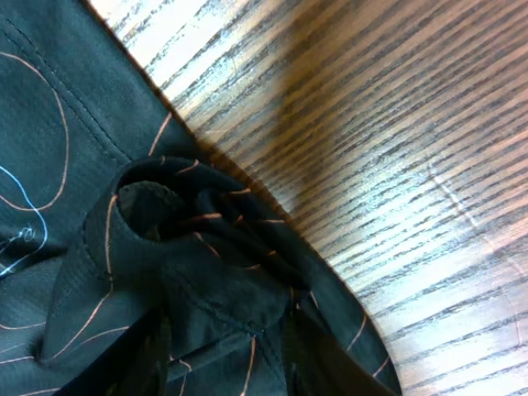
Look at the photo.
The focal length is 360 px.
Question: From the wrist camera view, how far is the dark garment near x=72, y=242 from the fingertips in inches?
Answer: 2.0 inches

